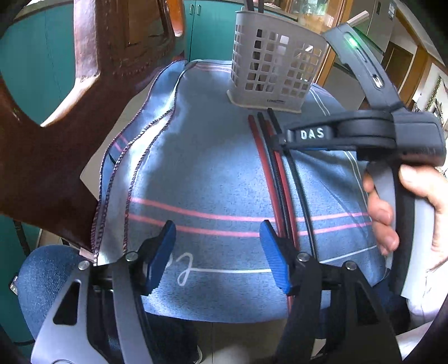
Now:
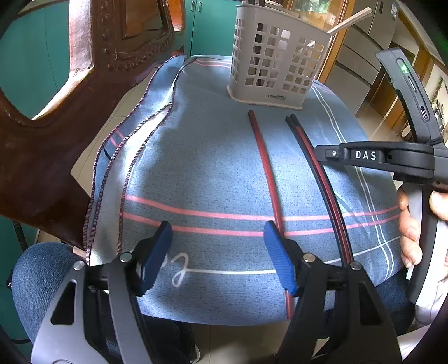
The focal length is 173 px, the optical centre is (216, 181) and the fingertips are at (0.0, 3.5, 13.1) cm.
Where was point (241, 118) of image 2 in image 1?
[241, 122]
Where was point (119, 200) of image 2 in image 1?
[124, 202]
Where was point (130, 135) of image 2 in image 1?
[134, 139]
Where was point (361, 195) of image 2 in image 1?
[357, 195]
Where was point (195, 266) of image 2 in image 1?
[198, 266]
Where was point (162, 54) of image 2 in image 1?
[164, 60]
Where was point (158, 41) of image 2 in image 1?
[160, 48]
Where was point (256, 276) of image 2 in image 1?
[257, 274]
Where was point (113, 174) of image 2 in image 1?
[119, 177]
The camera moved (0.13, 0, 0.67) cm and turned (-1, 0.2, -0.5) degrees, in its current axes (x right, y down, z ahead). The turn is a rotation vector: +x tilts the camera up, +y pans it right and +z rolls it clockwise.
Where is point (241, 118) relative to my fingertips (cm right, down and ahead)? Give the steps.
Same point in image 1: (241, 122)
Lens distortion: small
Corrected for the turn = (241, 122) rotated by (1, -0.2, 0.5) degrees = (241, 119)
Disparity in y = 119 - 118 = 1 px, too small to triangulate
Depth ≈ 21.9 cm
Right of the camera ≈ 3.3 cm
Down from the camera ≈ -8.4 cm
From the fingertips = (right, down, depth) - fingertips = (3.3, -8.4, 21.9) - (0.0, 3.5, 13.1) = (3.3, -11.9, 8.8) cm
Would the fingertips close on that exact spot? no
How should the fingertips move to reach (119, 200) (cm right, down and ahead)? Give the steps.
Same point in image 1: (124, 202)
Lens distortion: too large to triangulate
Depth ≈ 11.8 cm
Right of the camera ≈ -7.5 cm
Down from the camera ≈ 1.5 cm
From the fingertips = (right, down, depth) - fingertips = (-7.5, 1.5, 11.8) - (0.0, 3.5, 13.1) = (-7.5, -2.0, -1.3) cm
Would the fingertips close on that exact spot? no
